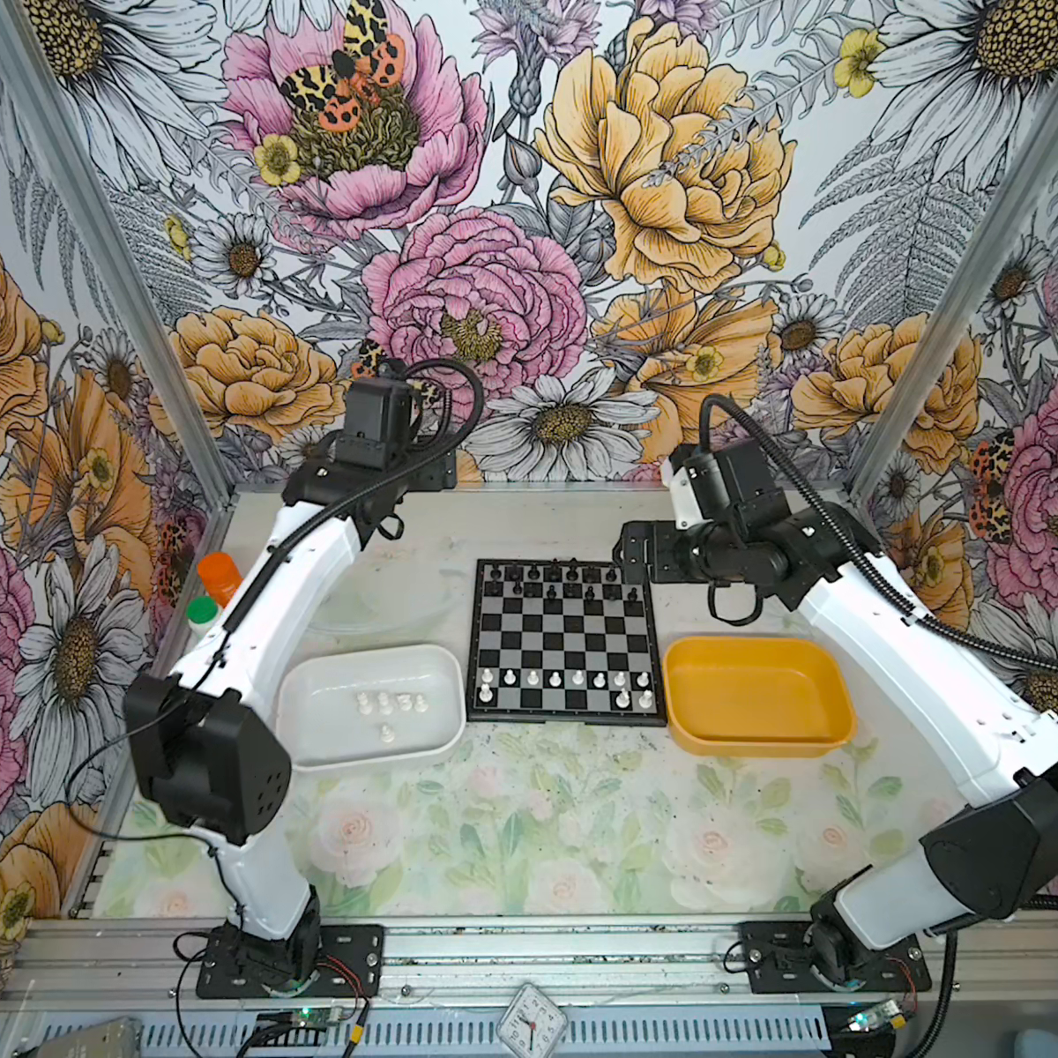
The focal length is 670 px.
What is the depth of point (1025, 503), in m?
0.887
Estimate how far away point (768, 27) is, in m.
0.767
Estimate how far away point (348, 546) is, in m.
0.571
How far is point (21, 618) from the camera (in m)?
0.772
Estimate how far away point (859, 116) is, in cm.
83.3
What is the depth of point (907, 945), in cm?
75.5
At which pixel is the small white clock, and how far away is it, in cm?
(531, 1025), 69.5 cm
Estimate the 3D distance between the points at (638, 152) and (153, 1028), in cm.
116.6
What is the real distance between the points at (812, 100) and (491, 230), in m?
0.427
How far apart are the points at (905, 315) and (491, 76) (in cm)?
70.6
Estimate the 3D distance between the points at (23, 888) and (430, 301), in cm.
91.3
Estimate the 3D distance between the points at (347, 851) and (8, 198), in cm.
86.1
